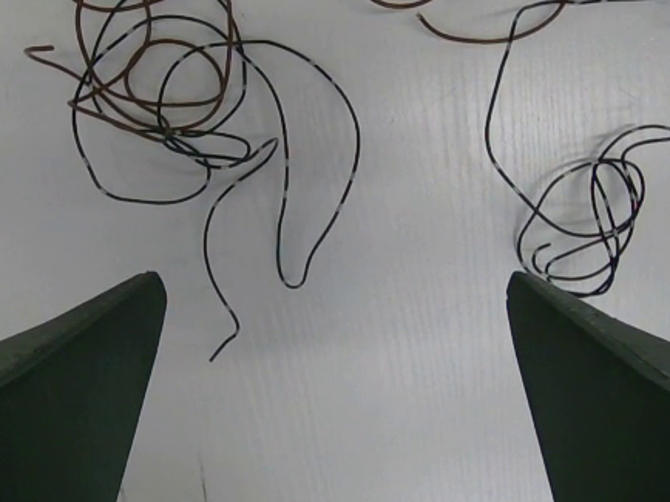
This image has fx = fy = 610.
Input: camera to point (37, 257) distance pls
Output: I'd say 0.279 meters.
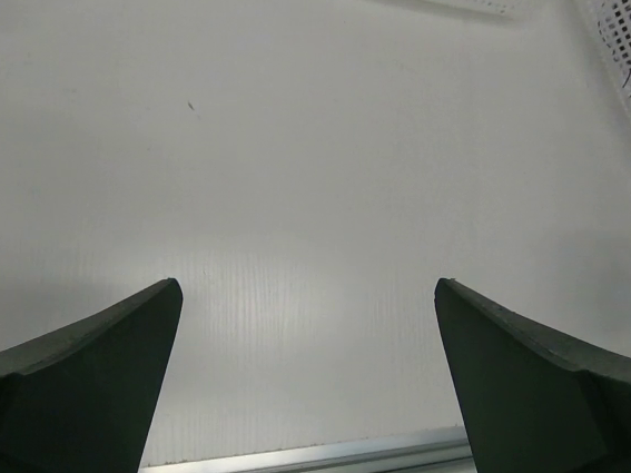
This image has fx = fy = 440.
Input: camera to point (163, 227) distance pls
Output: I'd say 0.325 meters.
